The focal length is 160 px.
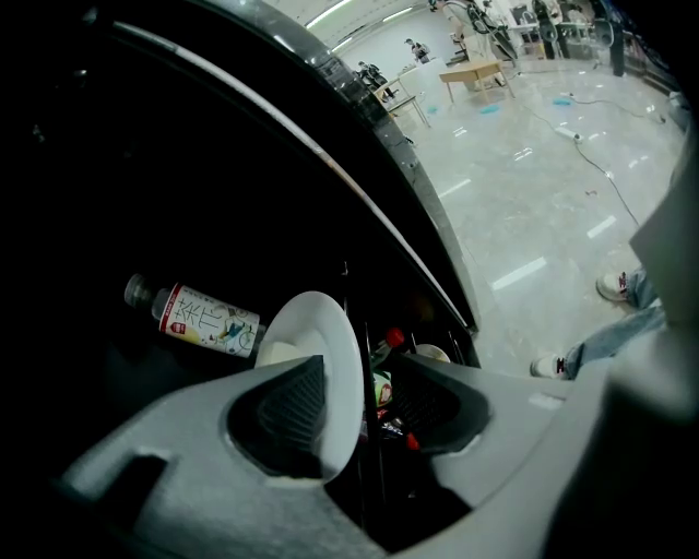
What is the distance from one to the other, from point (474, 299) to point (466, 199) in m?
0.81

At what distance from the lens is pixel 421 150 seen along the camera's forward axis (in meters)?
1.38

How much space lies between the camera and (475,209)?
767mm

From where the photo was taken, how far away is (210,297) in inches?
6.36

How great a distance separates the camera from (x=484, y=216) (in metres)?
0.72

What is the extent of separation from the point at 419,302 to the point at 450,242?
4.35 inches

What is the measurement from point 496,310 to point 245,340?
814 mm

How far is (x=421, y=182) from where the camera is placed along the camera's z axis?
12.4cm

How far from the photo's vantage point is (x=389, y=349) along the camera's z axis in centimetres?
27.9

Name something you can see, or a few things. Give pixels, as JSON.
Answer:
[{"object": "plate", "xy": [311, 323]}]

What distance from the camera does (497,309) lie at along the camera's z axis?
543mm

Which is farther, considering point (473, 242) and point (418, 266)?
point (473, 242)

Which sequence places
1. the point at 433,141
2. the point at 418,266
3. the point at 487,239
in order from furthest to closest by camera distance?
the point at 433,141 > the point at 487,239 > the point at 418,266

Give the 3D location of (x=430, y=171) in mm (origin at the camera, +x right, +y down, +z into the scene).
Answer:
(633, -852, 1140)

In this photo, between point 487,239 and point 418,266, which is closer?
point 418,266

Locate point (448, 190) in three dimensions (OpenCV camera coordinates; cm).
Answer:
(64.3, -58.1, 95.0)

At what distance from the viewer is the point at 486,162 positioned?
0.80 metres

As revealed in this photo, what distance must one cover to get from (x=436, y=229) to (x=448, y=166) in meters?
1.36
